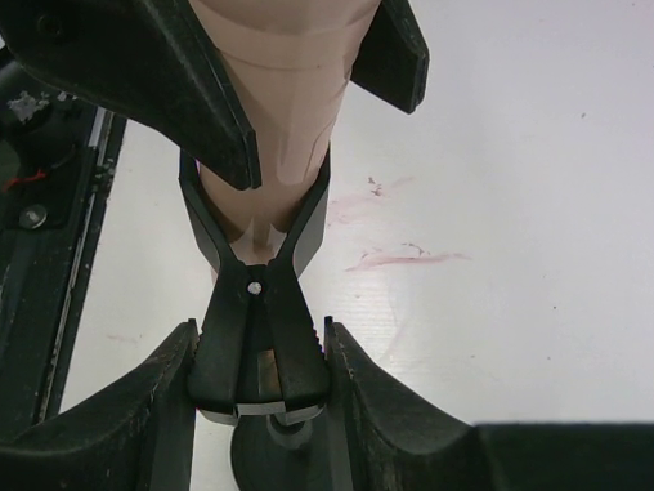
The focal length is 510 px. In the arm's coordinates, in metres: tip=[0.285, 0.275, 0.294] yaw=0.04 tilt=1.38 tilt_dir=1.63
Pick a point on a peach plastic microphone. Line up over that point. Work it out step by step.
Peach plastic microphone: pixel (286, 19)
Going straight down, the gripper lands at: (264, 335)
Offset right in the picture ~ 0.016 m
Offset up in the picture ~ 0.016 m
Picture right, in the arm's axes = (cos(yaw), sin(yaw)) = (cos(0.04), sin(0.04)) = (0.999, 0.040)
Picture up, in the arm's axes = (-sin(yaw), cos(yaw)) = (-0.040, 0.999)
Move = offset right * picture right + offset up * picture up = 0.016 * (0.999, 0.040) + 0.016 * (-0.040, 0.999) = (0.015, 0.017) m
Goal = tip + move = (0.285, 0.275) + (0.015, 0.017) = (0.300, 0.292) m
Length of the move = sqrt(0.015**2 + 0.017**2) = 0.023 m
Lined up before moving (within 0.02 m)? 0.023 >= 0.02, so no
